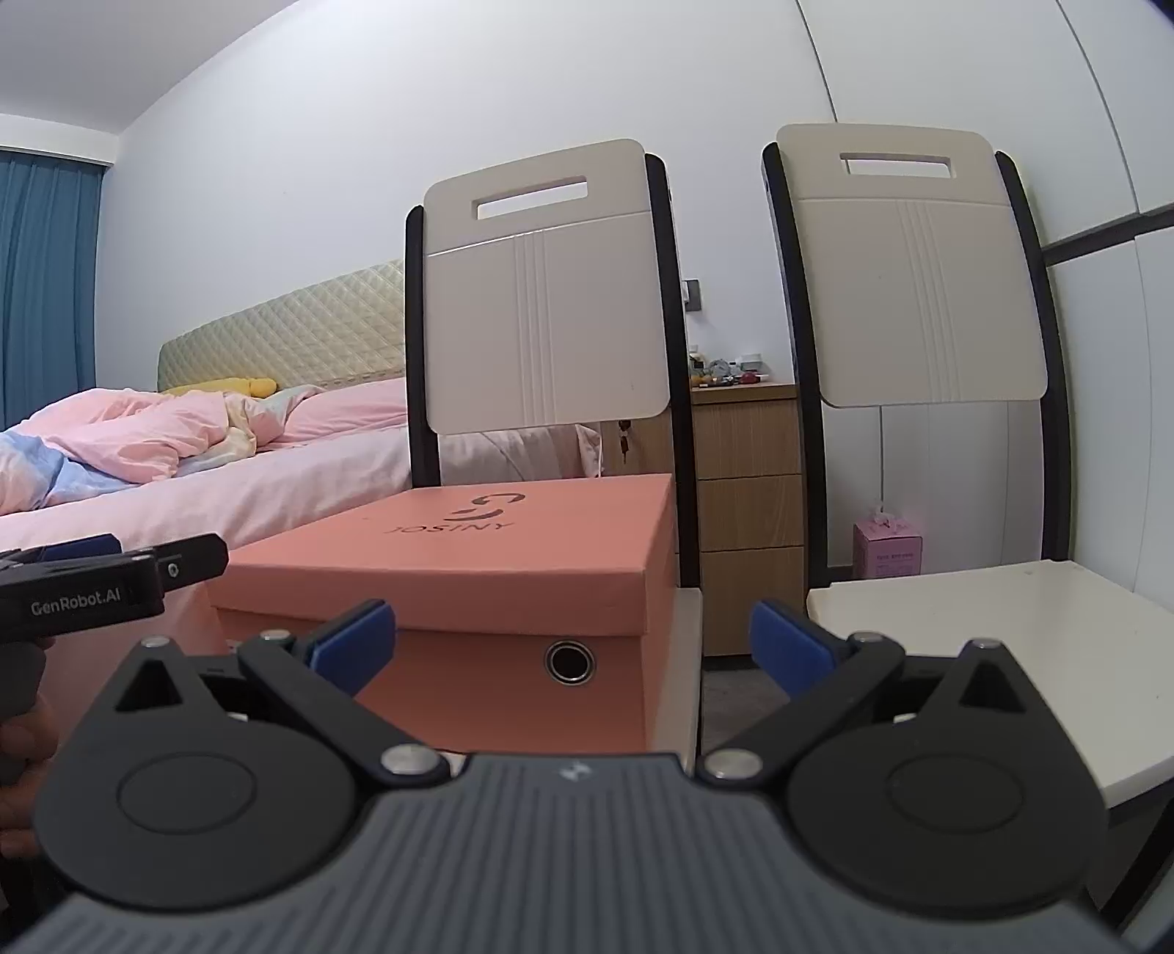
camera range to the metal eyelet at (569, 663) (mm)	262
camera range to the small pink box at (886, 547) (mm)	1048
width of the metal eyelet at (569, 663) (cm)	2.6
